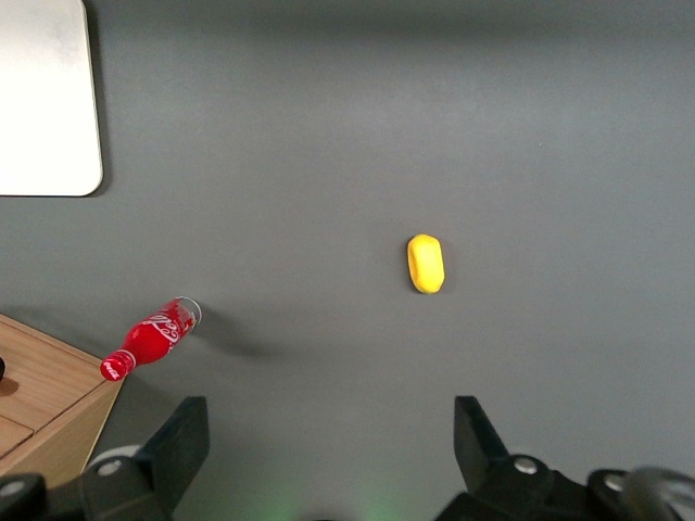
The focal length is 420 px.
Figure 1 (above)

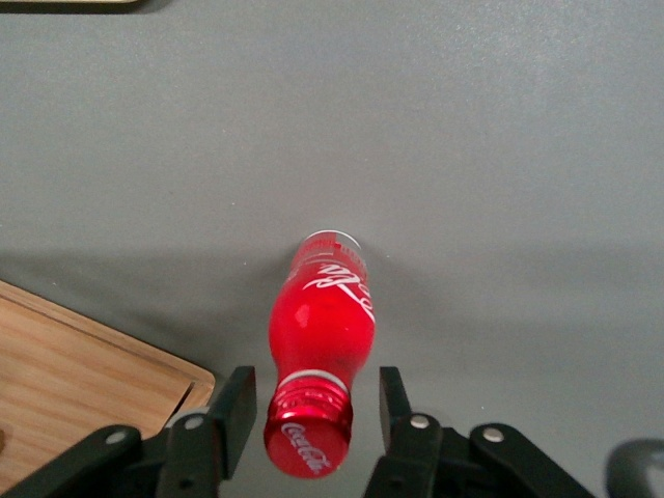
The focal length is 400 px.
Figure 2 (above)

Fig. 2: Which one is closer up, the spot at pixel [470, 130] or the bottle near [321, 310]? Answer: the bottle near [321, 310]
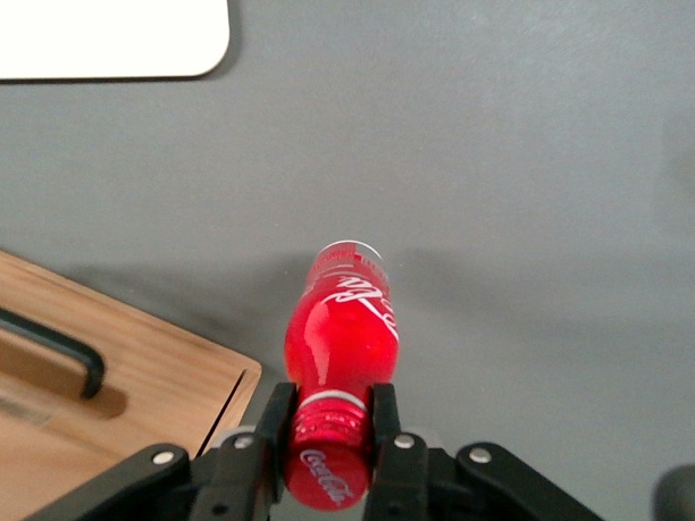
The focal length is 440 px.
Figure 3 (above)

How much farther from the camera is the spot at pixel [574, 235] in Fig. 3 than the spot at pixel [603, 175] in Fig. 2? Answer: 109 millimetres
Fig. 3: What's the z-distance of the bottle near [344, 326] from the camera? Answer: 177 millimetres
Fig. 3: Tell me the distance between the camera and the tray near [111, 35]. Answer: 352 millimetres
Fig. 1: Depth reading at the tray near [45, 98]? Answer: 552 millimetres
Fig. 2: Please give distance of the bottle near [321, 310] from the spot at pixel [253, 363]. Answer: 170 millimetres
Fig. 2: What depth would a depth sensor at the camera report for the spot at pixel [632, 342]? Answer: 319 millimetres
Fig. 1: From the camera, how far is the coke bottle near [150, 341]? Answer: 491 millimetres
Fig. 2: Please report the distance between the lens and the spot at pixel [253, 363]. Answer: 320 millimetres
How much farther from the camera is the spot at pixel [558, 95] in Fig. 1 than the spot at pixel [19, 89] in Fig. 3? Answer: 191 millimetres
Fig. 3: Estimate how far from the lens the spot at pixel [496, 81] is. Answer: 359 millimetres
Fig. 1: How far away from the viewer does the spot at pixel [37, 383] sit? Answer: 526 millimetres
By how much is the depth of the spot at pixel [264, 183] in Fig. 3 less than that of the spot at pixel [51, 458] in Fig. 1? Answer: 118 millimetres
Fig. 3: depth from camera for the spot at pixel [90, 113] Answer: 372 millimetres
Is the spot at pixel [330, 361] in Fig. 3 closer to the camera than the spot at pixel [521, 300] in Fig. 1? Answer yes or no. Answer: yes
